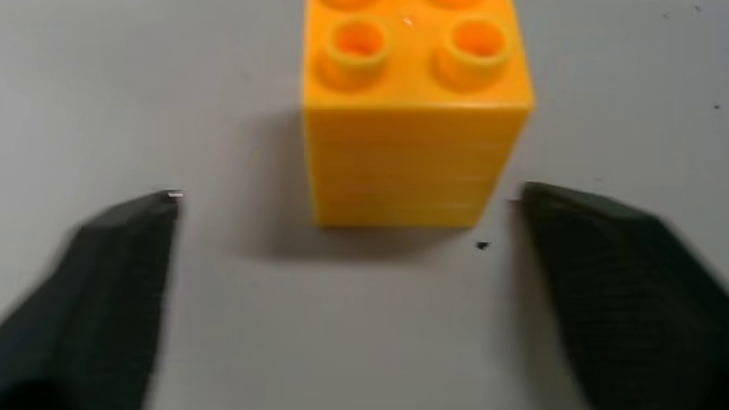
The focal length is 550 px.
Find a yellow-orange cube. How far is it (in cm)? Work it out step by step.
Position in the image: (416, 93)
Edges: (302, 84), (531, 84)
Size in pixels = 531 - 302 = 229 px
True size ≈ 3.3 cm
Depth = focal length · true size / size in pixels = 550 · 3.3 / 229 = 7.9 cm
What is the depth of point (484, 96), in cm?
7.8
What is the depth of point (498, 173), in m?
0.09
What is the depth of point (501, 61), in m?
0.08
